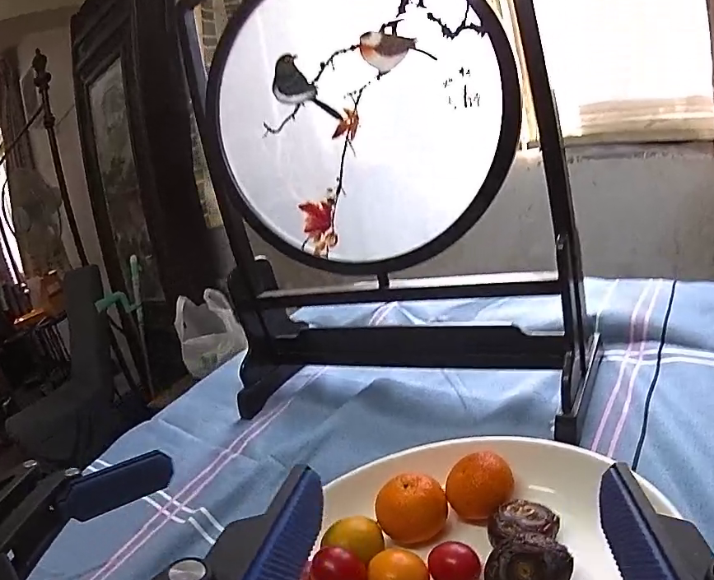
closest to lens, the spot at <95, 330> or the spot at <300, 88>: The spot at <300, 88>
which farther the spot at <392, 104> vs the spot at <575, 517>: The spot at <392, 104>
the spot at <336, 25> range from camera: 39.1 centimeters
